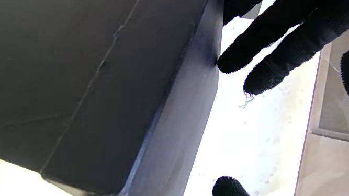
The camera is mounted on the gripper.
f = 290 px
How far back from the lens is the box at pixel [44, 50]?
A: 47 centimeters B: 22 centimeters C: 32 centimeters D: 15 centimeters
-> D: 15 centimeters
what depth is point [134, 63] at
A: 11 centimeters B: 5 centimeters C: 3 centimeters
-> A: 11 centimeters
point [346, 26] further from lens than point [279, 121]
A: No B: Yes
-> A: No
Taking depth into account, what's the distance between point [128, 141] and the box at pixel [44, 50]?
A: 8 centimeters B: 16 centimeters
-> A: 8 centimeters
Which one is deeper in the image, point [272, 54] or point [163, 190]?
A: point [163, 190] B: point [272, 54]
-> B: point [272, 54]
